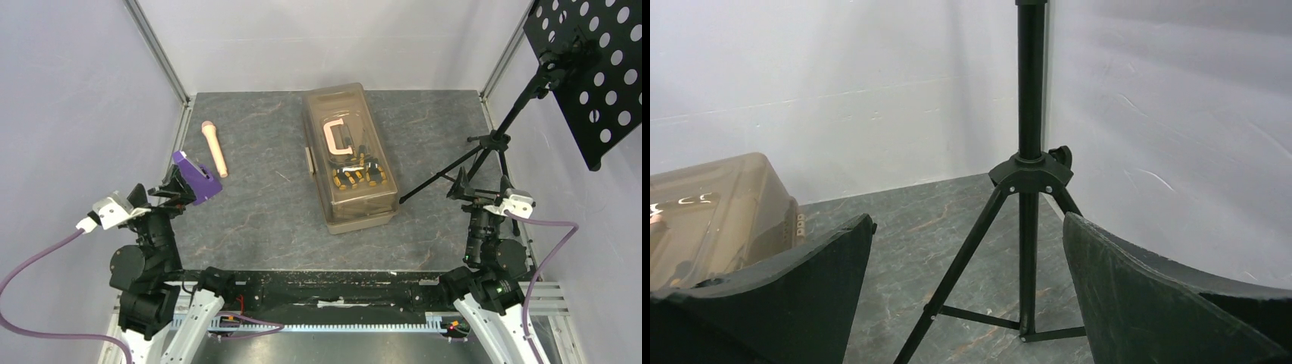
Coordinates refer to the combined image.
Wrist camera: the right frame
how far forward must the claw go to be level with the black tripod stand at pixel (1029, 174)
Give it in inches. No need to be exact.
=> roughly 4 inches
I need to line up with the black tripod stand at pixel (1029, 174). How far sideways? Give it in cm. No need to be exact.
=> right: 5 centimetres
